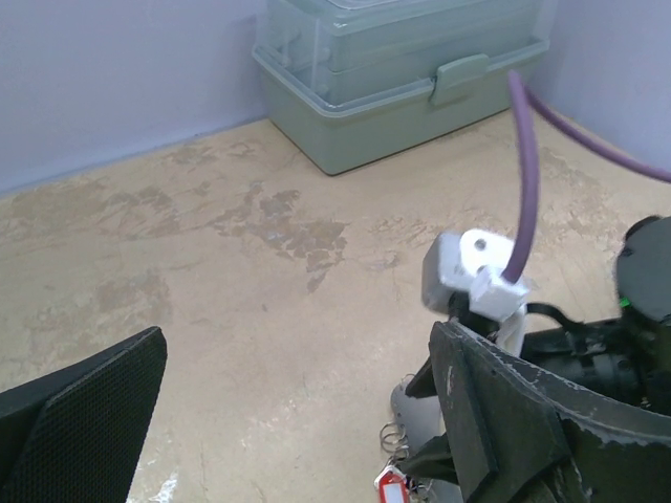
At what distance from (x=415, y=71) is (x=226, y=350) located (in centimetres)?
42.0

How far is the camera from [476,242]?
0.762 ft

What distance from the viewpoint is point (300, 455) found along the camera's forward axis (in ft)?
1.26

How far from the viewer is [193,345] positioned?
45.0 cm

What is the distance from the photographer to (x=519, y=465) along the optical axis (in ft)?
0.27

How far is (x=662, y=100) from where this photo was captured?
0.69 m

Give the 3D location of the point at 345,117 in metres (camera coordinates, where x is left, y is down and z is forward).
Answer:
(-0.012, -0.164, 0.554)

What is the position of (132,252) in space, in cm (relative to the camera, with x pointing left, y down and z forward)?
(24.1, 0.1, 52.9)

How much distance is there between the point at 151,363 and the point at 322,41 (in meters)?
0.47

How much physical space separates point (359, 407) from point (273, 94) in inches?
18.18

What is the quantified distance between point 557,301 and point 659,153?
1.327 feet

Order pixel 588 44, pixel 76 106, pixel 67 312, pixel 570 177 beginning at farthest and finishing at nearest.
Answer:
pixel 588 44
pixel 570 177
pixel 76 106
pixel 67 312

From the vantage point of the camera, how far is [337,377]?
435 millimetres

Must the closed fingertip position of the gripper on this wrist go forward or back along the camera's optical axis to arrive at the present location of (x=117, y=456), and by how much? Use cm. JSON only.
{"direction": "back", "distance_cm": 4.4}

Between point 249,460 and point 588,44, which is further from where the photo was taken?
point 588,44

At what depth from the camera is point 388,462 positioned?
1.258 ft

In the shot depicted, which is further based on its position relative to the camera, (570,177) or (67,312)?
(570,177)

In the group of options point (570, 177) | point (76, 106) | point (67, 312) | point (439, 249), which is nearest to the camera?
point (439, 249)

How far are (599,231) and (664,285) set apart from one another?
460mm

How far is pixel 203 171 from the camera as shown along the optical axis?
0.64 metres

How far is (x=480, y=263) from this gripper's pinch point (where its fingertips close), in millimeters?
112

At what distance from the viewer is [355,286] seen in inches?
20.10

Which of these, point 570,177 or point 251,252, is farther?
point 570,177

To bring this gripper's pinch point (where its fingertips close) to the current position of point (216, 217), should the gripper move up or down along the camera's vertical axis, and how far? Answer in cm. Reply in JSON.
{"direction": "up", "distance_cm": 6.9}

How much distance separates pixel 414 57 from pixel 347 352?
379 mm

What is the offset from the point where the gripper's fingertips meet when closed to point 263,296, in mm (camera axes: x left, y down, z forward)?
(69, 24, 348)

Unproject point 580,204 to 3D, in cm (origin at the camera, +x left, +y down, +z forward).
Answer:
(-33.9, -6.5, 62.7)
